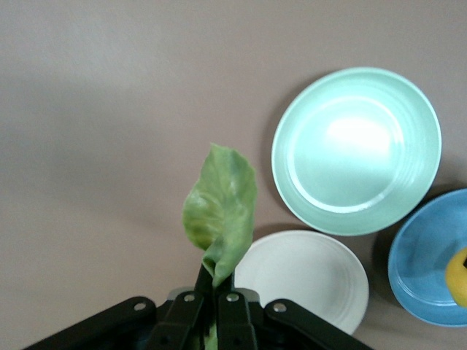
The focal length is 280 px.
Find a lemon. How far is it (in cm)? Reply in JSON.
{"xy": [456, 271], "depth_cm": 32.5}
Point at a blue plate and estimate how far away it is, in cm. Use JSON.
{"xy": [432, 236], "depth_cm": 36.5}
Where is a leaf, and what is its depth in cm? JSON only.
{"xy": [220, 204], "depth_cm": 14.4}
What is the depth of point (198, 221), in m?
0.151
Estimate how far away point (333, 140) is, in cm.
34.2
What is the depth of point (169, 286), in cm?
40.1
